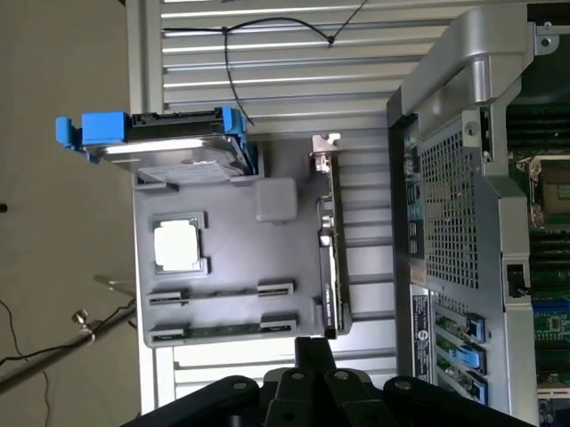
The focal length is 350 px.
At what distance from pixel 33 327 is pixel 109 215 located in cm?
46.5

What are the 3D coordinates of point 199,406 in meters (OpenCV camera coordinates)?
(-0.022, 0.049, 0.091)

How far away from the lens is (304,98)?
383mm

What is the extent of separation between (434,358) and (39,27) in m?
1.623

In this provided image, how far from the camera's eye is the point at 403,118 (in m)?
0.334

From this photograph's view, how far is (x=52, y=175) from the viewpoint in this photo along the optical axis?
1229mm

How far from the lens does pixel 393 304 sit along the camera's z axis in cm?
37.1

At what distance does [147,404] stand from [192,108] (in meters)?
0.320

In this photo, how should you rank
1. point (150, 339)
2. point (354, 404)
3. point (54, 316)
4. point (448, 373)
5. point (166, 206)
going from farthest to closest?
1. point (54, 316)
2. point (166, 206)
3. point (150, 339)
4. point (448, 373)
5. point (354, 404)

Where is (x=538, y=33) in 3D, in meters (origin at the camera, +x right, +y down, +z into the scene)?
(0.156, -0.113, 0.213)

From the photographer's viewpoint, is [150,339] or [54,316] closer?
[150,339]

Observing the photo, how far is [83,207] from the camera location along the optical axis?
122.2 centimetres

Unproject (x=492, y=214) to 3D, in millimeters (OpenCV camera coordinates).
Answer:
(128, -2, 214)

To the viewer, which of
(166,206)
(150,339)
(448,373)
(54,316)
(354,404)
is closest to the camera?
(354,404)

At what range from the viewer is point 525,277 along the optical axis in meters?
0.205

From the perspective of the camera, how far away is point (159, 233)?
13.96 inches

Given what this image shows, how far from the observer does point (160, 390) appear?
0.367m

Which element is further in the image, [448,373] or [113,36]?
[113,36]

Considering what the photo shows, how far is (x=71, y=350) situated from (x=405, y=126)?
20.56 inches

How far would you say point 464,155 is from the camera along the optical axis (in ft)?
0.804

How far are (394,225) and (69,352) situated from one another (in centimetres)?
46.5

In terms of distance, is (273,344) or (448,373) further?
(273,344)

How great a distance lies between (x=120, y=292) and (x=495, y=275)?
1213mm
